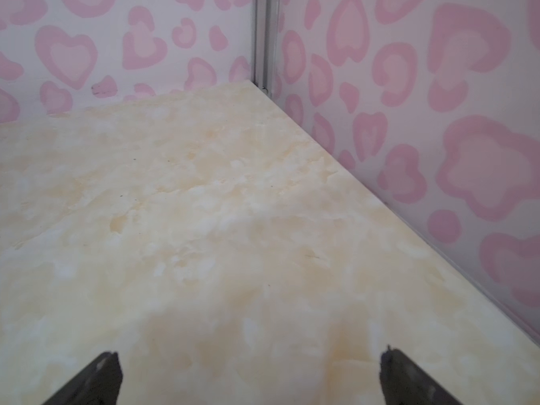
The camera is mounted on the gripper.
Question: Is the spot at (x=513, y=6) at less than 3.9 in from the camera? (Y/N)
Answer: N

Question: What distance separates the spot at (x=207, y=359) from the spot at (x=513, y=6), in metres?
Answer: Roughly 0.312 m.

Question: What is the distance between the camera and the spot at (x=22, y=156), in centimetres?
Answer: Maybe 28.7 cm.

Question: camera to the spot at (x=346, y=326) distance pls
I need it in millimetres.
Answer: It's roughly 182 mm from the lens.

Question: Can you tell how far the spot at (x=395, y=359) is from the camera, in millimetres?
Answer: Roughly 87 mm from the viewpoint.

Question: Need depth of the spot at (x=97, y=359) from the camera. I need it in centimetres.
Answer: It's about 8.3 cm away.

